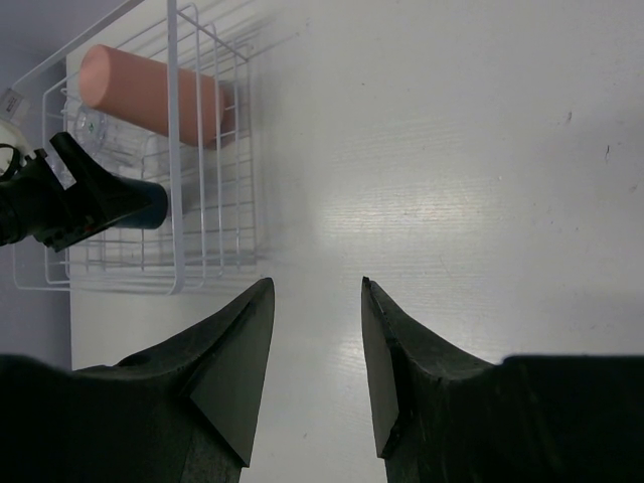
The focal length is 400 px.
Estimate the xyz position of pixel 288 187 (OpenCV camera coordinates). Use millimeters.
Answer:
(-46, -57, 435)

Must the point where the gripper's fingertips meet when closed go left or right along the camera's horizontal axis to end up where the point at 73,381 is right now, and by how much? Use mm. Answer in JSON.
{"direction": "left", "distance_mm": 22}

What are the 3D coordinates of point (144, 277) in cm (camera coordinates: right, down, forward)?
(-27.8, 5.7, 59.0)

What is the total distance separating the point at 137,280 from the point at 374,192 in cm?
42.4

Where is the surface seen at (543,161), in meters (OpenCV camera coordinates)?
(0.161, -0.058, 0.294)

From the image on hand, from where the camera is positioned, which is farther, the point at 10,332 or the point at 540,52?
the point at 10,332

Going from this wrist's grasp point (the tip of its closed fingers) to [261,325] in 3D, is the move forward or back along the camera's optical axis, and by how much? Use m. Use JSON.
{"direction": "back", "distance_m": 0.023}

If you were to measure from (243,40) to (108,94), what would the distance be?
0.182 meters

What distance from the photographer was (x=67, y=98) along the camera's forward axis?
0.742 metres

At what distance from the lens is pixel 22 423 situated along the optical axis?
3.5 cm

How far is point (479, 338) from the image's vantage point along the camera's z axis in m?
0.320

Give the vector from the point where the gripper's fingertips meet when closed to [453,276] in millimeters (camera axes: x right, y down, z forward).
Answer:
(109, 13, 184)

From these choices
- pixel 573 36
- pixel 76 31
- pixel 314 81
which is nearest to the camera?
pixel 573 36

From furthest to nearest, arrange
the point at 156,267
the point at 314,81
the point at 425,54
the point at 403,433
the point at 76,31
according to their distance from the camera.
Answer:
1. the point at 76,31
2. the point at 156,267
3. the point at 314,81
4. the point at 425,54
5. the point at 403,433

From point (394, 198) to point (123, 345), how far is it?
519mm

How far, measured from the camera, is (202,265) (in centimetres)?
51.3

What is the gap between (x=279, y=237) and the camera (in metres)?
0.443

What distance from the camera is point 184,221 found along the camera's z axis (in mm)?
539

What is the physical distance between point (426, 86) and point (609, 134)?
146mm

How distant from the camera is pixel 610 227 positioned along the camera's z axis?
27.1 centimetres

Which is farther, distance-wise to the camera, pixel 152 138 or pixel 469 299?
pixel 152 138

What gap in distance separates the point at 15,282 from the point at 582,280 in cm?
83.3

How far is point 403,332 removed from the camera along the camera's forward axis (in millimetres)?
92

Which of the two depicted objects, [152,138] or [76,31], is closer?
[152,138]

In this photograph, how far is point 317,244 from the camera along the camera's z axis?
41.3 cm

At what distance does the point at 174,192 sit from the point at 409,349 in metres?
0.332

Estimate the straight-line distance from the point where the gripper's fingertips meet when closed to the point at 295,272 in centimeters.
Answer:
28.2
